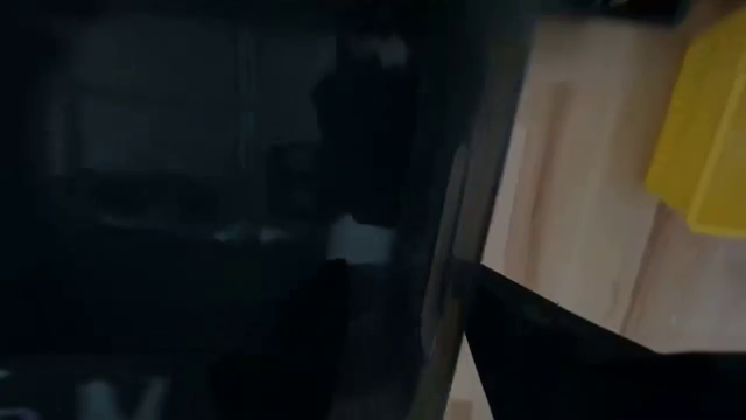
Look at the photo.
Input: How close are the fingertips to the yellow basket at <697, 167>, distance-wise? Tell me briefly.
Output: About 0.173 meters straight-line.
